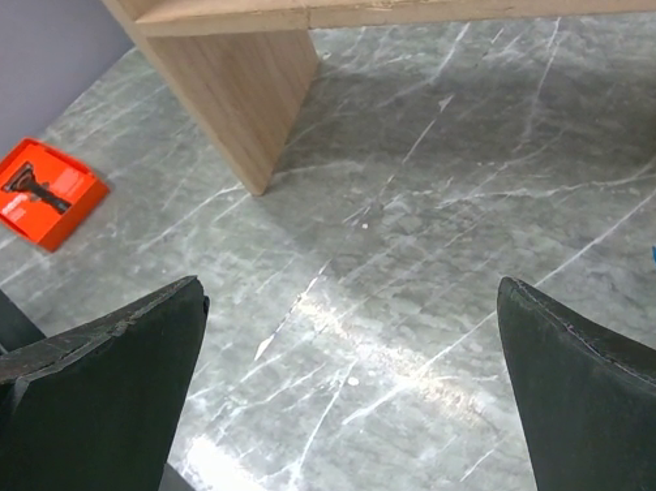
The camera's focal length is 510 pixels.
Work out how far the spot at pixel x=85, y=309 is from the camera's viewpoint. A rough figure will do. Spell it out. Fifty-four centimetres.
Could you estimate how far the spot at pixel x=334, y=159 is from the camera? A rough figure will do. Spell it out. Fifty-three centimetres.
distance from camera to the spot at pixel x=131, y=379? A rough figure will do. Spell it out. Eleven centimetres.
Could you estimate how far the spot at pixel x=429, y=383 is from the camera? A rough figure will do. Spell it out. Thirty-eight centimetres.
Depth of the spot at pixel x=247, y=339 from the viewer? A rough figure will do. Spell it out. Forty-six centimetres.
Where along the depth axis is the spot at pixel x=123, y=38, counting from the camera? A rough figure will do. Spell it out. Seventy-nine centimetres.
how far away is the spot at pixel x=123, y=38 from the spot at pixel x=429, y=383
A rough figure will do. Spell it out. Seventy centimetres.
Give me the direct distance from the spot at pixel x=131, y=379 to the spot at pixel x=85, y=309. A rough figure will do. Spell it out. Forty-eight centimetres.
